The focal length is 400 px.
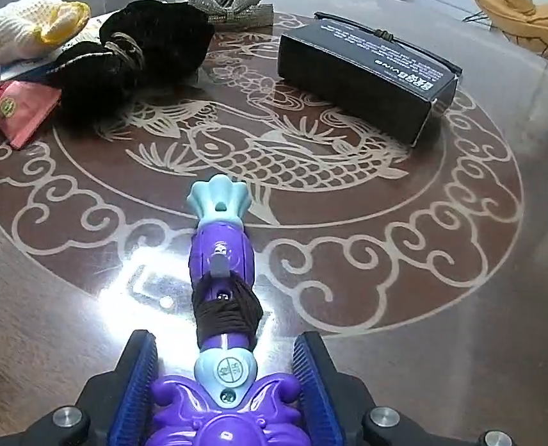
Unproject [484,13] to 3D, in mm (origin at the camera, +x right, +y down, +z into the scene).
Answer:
(1046, -1001, 1512)

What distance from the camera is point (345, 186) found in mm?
190

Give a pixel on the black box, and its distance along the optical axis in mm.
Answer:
(369, 83), 214 mm

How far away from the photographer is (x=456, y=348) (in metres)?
0.137

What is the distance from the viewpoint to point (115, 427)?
0.070 metres

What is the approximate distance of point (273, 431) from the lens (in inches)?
3.56

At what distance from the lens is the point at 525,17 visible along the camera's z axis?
1.427m

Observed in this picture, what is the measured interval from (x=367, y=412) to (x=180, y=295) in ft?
0.277

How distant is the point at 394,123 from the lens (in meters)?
0.218

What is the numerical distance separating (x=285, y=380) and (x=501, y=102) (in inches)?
12.28

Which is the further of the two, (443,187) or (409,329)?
(443,187)

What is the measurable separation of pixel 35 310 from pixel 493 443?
0.500 feet

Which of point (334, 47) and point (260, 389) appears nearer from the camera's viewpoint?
point (260, 389)

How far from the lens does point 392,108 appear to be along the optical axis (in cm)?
21.3

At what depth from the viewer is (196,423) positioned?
90 mm

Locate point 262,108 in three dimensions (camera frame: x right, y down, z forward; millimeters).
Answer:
(-6, -68, 228)

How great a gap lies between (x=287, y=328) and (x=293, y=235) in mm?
43

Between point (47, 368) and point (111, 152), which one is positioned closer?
point (47, 368)
